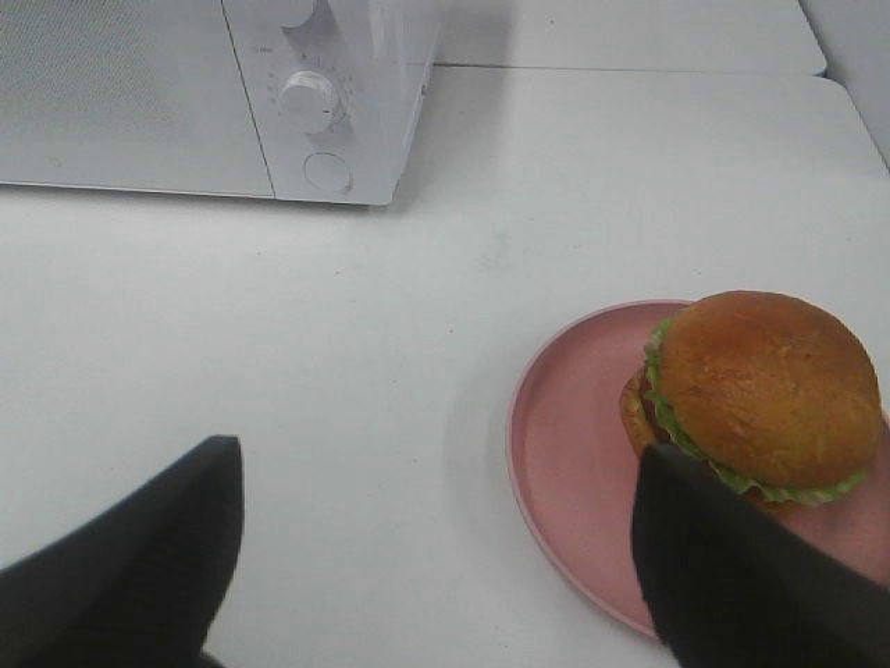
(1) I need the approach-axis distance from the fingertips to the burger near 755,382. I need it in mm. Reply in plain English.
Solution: In the pointing direction, the distance still to close between the jaws and the burger near 755,382 is 184 millimetres.
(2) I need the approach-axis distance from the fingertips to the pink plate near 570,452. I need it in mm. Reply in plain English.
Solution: In the pointing direction, the distance still to close between the jaws and the pink plate near 570,452 is 239 millimetres.
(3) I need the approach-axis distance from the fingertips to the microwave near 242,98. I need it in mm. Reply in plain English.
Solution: In the pointing direction, the distance still to close between the jaws and the microwave near 242,98 is 402 millimetres.
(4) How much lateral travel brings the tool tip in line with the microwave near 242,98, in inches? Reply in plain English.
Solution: The side-to-side move that centers the gripper on the microwave near 242,98 is 5.2 inches to the left.
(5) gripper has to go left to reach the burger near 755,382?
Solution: no
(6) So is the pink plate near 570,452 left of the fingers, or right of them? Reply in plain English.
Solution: The lateral correction needed for the pink plate near 570,452 is to the right.
